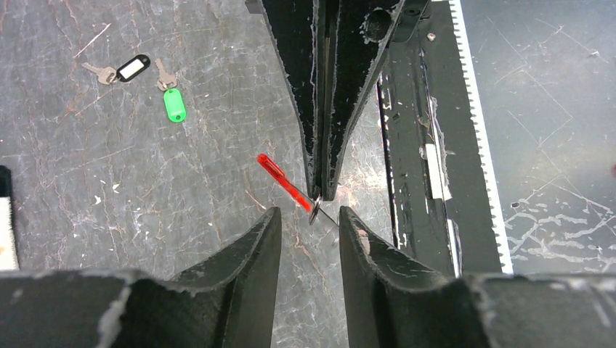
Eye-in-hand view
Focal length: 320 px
How far forward is the green-tagged key, measured from the fingertips along where the gripper points? In centimeters, please. Answer in JSON. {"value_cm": 24.9}
Is the tool tip left of the green-tagged key? Answer in JSON. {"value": false}
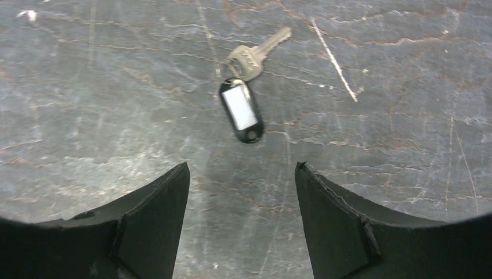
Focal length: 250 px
How far forward is the small metal key near (246,55), measured from the fingertips along where the gripper points? In centimeters, please. Answer in JSON. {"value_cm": 8.1}
